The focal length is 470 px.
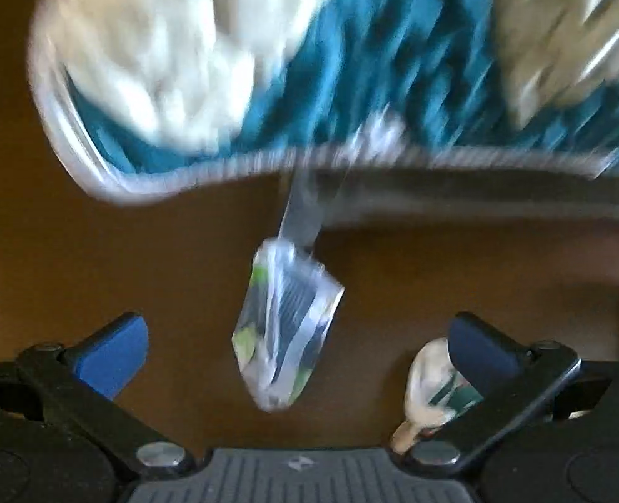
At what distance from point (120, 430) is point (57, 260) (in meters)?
0.343

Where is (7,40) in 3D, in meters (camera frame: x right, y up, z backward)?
(-0.342, 0.228, -0.409)

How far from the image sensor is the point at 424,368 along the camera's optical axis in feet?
1.177

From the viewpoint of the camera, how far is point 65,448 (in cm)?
5.8

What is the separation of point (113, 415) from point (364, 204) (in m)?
0.245

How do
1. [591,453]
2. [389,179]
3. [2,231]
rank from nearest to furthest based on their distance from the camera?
[591,453]
[389,179]
[2,231]

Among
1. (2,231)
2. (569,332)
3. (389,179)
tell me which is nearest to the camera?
(389,179)

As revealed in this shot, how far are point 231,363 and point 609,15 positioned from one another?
341mm

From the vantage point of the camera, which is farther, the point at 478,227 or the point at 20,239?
the point at 478,227

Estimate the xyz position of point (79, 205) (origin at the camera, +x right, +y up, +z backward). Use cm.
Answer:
(-20.2, 3.6, -37.5)

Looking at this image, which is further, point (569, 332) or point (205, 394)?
point (569, 332)

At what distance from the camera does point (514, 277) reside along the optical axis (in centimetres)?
43.6

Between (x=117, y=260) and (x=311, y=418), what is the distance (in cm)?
20.5

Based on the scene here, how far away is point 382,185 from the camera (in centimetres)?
29.1

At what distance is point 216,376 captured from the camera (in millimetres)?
361

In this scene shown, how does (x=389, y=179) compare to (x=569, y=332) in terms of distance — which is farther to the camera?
(x=569, y=332)

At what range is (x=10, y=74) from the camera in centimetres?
39.8

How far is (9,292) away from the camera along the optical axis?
0.340 metres

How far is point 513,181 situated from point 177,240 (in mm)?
272

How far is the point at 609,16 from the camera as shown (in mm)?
108

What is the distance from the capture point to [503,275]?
434 millimetres

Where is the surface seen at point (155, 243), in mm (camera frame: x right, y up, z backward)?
(-130, 5, -382)

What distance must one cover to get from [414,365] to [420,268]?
0.096 meters
